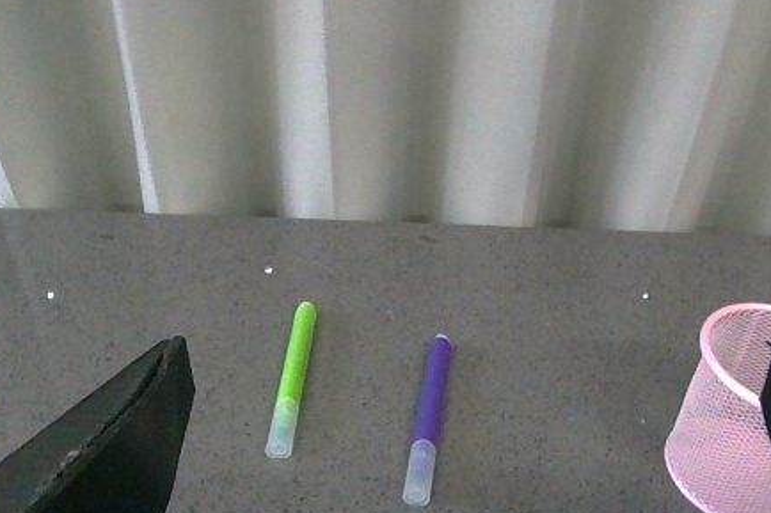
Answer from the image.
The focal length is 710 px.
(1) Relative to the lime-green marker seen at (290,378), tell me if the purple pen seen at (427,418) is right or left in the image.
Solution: right
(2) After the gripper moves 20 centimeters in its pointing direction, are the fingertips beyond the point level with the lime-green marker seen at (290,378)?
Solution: No
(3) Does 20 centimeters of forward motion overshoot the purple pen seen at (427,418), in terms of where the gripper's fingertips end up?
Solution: No
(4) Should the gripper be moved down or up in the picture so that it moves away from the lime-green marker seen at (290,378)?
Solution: up
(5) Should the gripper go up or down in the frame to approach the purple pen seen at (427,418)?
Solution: down
